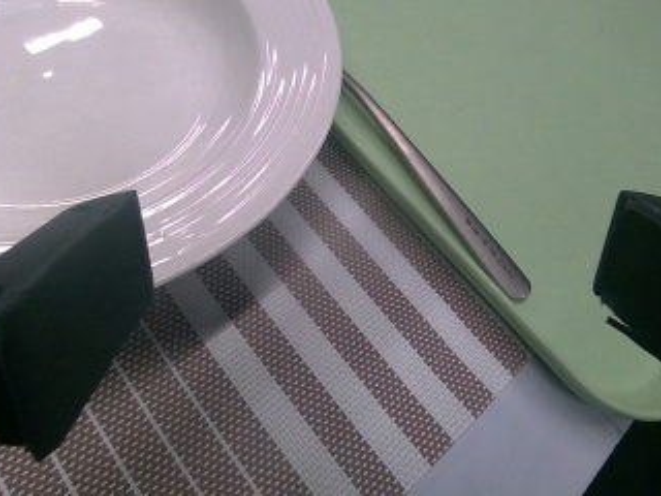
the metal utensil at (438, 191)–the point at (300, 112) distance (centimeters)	6.7
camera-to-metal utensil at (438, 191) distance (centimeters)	18.6
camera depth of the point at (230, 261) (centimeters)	16.5
